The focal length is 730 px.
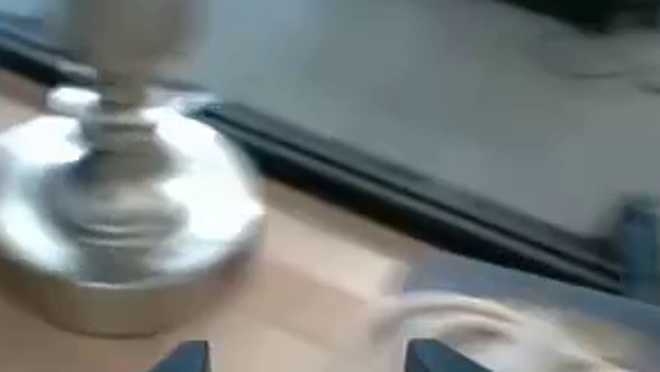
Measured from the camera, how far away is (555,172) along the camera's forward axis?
6.340ft

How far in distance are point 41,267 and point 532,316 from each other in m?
0.198

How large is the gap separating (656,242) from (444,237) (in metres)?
0.103

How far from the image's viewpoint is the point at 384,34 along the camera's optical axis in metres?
2.313

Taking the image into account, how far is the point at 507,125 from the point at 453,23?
52.7 centimetres

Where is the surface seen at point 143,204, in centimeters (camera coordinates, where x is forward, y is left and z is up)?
(31.3, 8.1, -0.8)

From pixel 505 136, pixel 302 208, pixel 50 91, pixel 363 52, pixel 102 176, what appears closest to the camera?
pixel 102 176

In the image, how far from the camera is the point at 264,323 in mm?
337

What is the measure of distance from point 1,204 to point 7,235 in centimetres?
1.9

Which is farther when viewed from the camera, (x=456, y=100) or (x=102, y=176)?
(x=456, y=100)

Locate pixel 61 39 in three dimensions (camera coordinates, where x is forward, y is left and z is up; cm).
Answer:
(27.2, 10.1, 5.5)

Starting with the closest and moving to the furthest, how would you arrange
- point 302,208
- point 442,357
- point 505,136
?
point 442,357, point 302,208, point 505,136

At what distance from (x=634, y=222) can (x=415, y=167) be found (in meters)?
1.457

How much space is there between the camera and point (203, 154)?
35.9 cm

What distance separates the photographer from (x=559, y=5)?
8.277 feet

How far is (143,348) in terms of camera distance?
313 mm

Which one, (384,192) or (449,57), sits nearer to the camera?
(384,192)

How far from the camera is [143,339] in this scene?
0.316 m

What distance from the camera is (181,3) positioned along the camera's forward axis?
26.7cm

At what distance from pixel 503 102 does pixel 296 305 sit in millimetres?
1882

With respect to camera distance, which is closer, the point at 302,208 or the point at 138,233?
the point at 138,233

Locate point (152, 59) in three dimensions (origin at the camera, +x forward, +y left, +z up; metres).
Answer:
(0.276, 0.067, 0.047)

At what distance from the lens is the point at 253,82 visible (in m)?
2.010
